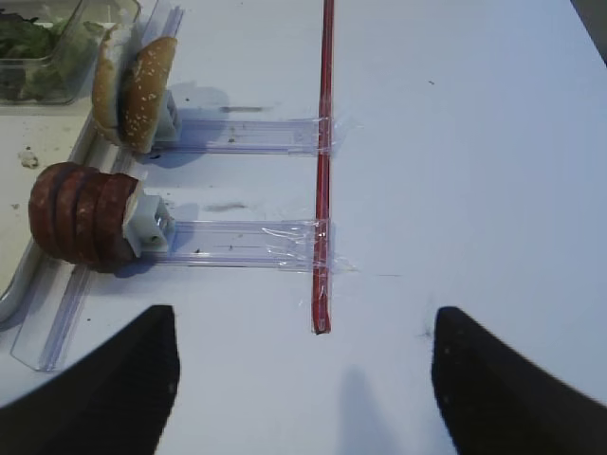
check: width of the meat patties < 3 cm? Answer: no
